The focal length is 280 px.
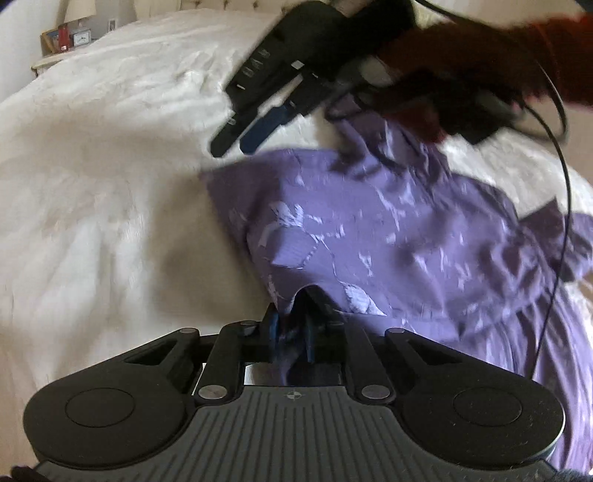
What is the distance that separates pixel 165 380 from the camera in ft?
0.209

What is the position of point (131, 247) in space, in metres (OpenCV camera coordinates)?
(-0.124, -0.003, 0.179)

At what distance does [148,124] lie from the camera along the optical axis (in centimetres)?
24.7

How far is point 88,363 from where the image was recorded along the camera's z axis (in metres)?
0.123

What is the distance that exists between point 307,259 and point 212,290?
71mm

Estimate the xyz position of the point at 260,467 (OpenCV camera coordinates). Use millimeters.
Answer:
(-7, 43, 43)

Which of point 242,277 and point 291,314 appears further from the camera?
point 242,277

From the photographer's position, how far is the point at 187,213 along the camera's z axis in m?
0.209

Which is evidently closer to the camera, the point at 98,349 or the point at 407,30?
the point at 407,30

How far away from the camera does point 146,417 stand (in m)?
0.049

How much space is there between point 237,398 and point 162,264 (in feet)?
0.470

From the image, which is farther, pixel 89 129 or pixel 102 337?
pixel 89 129

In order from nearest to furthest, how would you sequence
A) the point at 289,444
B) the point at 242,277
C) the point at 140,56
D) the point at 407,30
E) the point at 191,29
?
the point at 289,444
the point at 407,30
the point at 242,277
the point at 140,56
the point at 191,29

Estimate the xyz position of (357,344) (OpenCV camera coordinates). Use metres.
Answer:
(0.020, 0.030, 0.085)

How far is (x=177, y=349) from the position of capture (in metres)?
0.082

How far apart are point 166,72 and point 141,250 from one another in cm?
31.0

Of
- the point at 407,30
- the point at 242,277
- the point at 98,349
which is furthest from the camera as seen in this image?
the point at 242,277

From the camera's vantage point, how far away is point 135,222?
0.192 meters

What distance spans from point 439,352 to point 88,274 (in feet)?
0.693

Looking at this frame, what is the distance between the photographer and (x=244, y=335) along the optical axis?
0.099m

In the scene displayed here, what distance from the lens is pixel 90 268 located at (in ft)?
0.522

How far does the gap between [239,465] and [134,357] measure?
5.5 centimetres

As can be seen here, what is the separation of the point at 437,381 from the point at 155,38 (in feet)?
2.704
